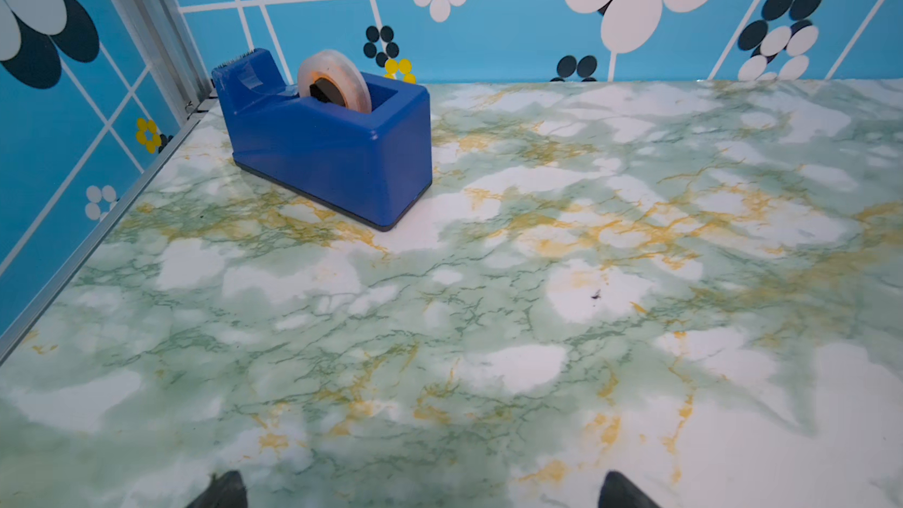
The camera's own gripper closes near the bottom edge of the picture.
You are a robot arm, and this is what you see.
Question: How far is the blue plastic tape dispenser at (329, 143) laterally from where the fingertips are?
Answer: About 5.5 centimetres to the left.

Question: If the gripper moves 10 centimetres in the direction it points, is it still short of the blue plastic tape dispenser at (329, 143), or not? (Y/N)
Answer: Y.

